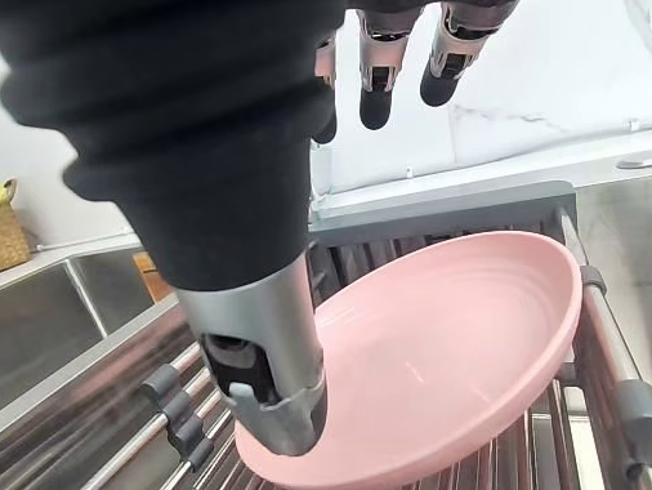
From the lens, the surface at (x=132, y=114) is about 0.043 m away.
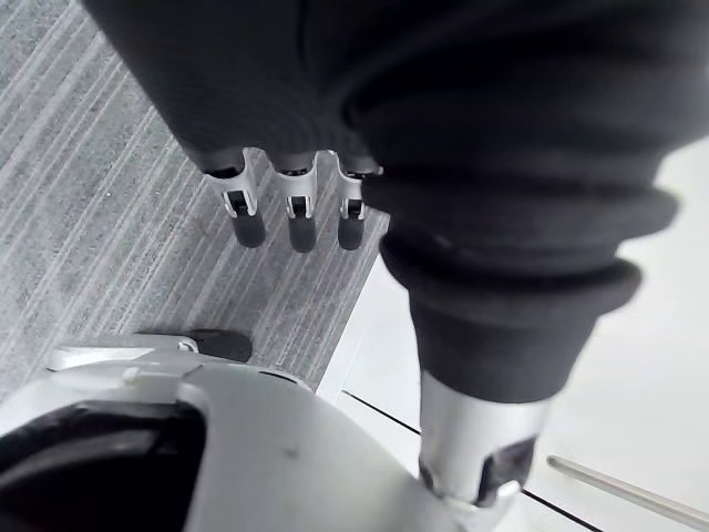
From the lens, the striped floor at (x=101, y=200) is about 0.483 m away.
